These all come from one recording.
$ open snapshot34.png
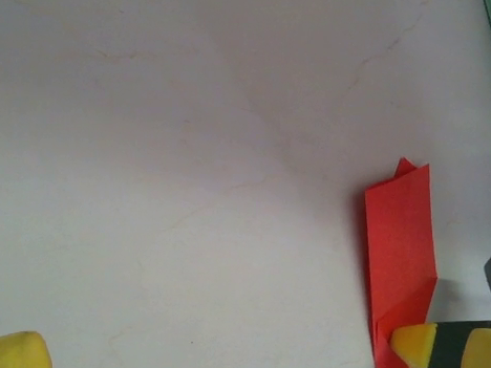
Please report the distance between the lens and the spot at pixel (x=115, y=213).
~0.201 m.
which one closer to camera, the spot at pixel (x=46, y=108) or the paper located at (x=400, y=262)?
The spot at pixel (x=46, y=108).
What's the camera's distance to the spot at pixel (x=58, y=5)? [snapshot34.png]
~0.191 m.
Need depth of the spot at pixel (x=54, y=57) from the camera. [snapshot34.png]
~0.189 m.
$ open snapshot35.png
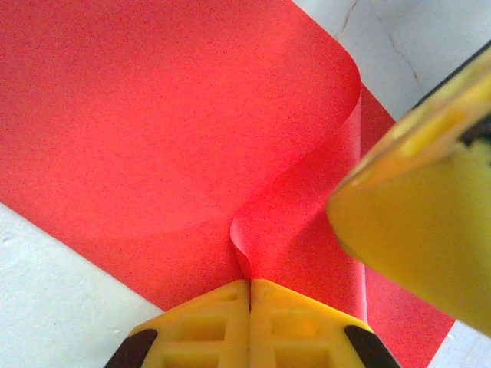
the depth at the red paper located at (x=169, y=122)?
~0.087 m.
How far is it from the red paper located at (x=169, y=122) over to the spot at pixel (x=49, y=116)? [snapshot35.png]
~0.030 m.
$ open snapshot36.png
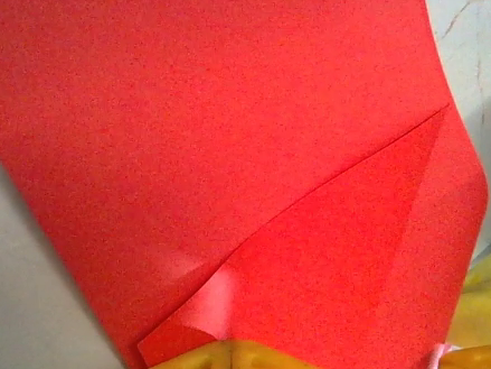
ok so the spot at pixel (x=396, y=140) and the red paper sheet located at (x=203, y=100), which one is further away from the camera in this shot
The spot at pixel (x=396, y=140).
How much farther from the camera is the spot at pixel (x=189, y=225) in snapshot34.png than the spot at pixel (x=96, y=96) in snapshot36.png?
0.158 m.
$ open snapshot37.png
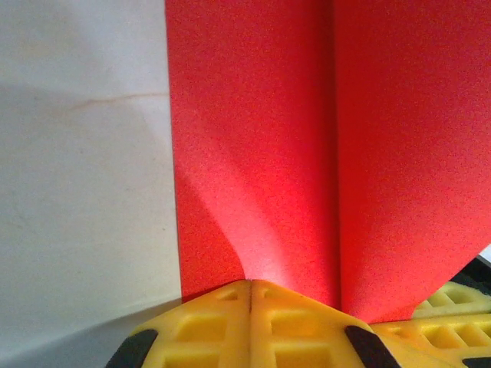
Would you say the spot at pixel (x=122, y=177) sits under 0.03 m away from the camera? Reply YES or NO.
NO.
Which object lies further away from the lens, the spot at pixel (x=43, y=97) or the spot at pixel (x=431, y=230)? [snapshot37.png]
The spot at pixel (x=431, y=230).
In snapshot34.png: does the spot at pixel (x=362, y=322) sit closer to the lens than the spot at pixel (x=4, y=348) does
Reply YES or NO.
NO.
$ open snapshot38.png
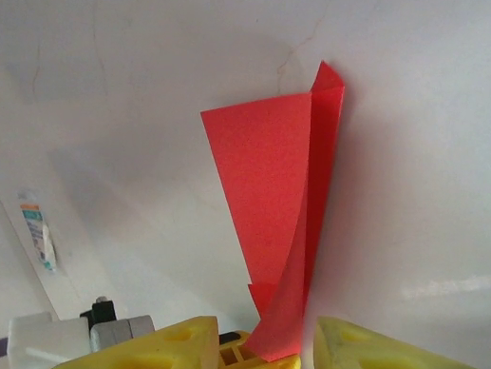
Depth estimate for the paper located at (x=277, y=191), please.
~0.178 m.
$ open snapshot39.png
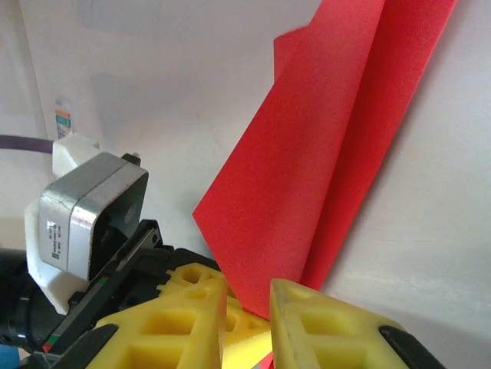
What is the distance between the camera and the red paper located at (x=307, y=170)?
~0.117 m.
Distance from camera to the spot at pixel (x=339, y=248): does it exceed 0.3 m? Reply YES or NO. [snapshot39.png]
NO.
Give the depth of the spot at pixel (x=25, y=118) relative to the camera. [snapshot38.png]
~0.434 m.
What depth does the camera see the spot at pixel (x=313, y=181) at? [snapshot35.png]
~0.100 m.
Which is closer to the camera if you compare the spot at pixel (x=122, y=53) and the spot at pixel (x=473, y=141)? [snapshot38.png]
The spot at pixel (x=473, y=141).
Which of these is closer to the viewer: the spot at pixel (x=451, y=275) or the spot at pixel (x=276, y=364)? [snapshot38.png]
The spot at pixel (x=451, y=275).
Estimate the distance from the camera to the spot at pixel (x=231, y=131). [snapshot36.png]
~0.082 m.
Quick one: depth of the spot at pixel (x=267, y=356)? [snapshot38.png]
~0.205 m.
